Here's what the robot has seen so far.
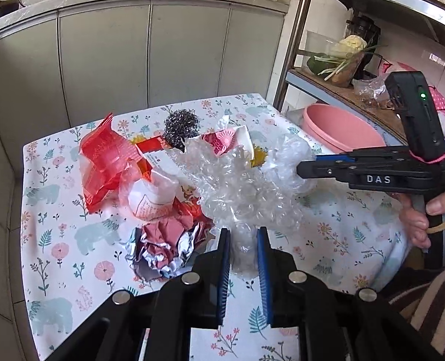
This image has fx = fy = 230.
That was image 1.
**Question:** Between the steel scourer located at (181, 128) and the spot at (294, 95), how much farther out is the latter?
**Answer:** Just about 0.922 metres.

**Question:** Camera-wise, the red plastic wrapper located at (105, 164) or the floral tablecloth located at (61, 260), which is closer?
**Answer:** The closer one is the floral tablecloth.

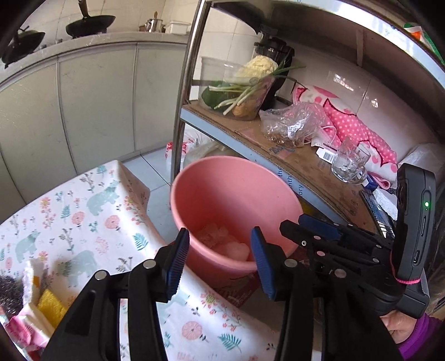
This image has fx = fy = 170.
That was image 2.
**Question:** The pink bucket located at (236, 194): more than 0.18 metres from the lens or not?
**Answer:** Yep

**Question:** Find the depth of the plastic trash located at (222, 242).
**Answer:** The plastic trash located at (222, 242) sits about 0.440 metres away.

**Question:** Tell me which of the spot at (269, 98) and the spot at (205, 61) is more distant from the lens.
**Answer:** That would be the spot at (269, 98).

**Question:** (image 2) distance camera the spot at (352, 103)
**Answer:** Maybe 0.431 metres.

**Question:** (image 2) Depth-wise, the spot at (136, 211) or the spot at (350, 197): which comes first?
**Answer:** The spot at (136, 211) is closer to the camera.

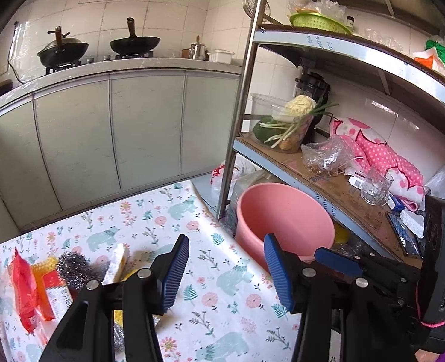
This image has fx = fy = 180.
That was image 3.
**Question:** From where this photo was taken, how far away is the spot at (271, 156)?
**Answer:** Roughly 0.533 metres from the viewpoint.

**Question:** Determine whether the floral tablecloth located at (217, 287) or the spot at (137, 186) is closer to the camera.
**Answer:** That would be the floral tablecloth located at (217, 287).

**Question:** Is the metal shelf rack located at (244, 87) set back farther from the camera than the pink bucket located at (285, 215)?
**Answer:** Yep

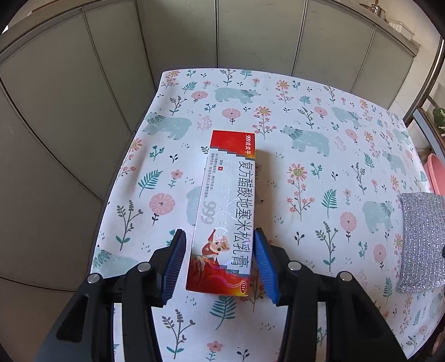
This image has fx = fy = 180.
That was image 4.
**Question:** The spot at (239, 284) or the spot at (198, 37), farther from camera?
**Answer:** Farther: the spot at (198, 37)

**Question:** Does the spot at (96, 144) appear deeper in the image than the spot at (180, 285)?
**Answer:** Yep

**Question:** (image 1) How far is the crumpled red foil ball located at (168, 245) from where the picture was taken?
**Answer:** Close to 0.175 metres.

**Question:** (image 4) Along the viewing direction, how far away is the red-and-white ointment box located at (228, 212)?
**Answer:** The red-and-white ointment box located at (228, 212) sits about 0.121 metres away.

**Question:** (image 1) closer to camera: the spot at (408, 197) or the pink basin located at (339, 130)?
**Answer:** The spot at (408, 197), it seems.

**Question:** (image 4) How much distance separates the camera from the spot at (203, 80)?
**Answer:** I'd say 0.246 metres.

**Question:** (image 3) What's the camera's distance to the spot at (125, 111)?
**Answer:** I'd estimate 0.756 metres.

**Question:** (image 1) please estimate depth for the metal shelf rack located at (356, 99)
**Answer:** Maybe 0.567 metres.

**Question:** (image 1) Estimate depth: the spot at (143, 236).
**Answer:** 0.180 metres.

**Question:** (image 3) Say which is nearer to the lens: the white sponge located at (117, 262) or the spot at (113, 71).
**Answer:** The white sponge located at (117, 262) is nearer.

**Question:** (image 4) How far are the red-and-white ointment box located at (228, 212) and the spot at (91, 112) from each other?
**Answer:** Estimated: 0.634 metres.

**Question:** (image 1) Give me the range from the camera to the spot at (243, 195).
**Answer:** 0.137 metres.

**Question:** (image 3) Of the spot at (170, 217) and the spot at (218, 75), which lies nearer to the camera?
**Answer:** The spot at (170, 217) sits closer.

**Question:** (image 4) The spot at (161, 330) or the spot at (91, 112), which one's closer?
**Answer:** That's the spot at (161, 330).

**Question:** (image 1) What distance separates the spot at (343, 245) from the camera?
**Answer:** Depth: 0.237 metres.

